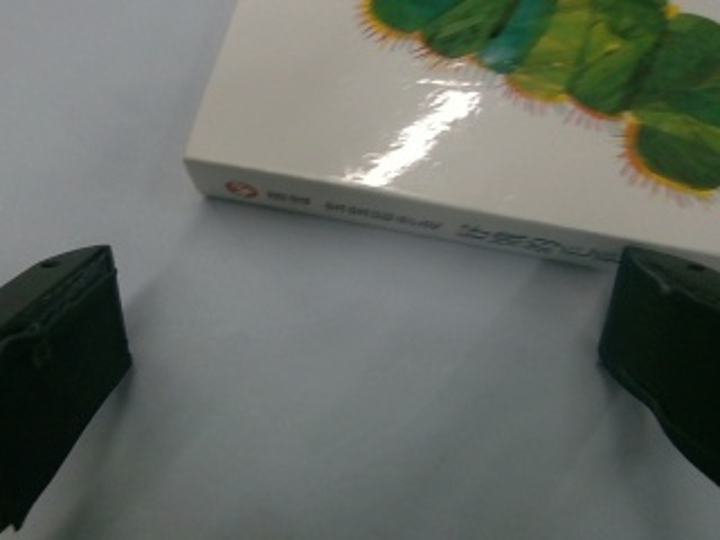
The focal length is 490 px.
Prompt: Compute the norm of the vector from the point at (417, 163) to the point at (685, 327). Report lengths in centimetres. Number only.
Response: 5.1

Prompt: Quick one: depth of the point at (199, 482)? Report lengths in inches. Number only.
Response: 3.5

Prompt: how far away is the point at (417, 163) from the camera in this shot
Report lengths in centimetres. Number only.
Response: 9.5

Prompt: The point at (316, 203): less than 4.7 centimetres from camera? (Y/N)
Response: N

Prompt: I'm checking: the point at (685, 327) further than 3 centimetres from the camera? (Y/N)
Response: Y

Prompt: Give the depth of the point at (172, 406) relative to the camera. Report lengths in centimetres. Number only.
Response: 9.3

